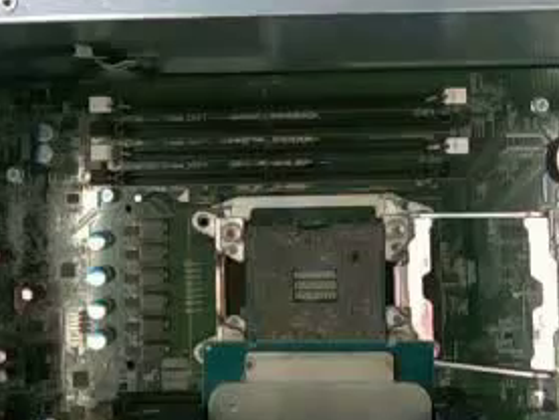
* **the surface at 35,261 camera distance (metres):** 0.346
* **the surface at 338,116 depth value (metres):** 0.342
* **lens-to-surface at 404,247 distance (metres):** 0.341
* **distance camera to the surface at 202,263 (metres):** 0.345
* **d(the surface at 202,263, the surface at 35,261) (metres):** 0.072
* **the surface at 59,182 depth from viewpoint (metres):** 0.346
